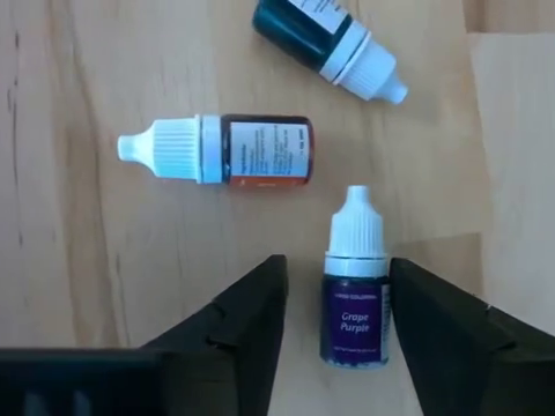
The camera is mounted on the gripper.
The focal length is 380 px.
Q: If every pixel's y were replaced by height minus y, which side would the white cap located at <176, 148> land on, left or right?
A: Left
Q: Reading the picture as a north-up map, is the purple bottle located at <356, 307> further south than the white cap located at <176, 148>?
A: Yes
Q: If the white cap located at <176, 148> were pushed sideways until it fit snugly against the purple bottle located at <356, 307>, which way would it travel in the photo, left or right?
A: Right
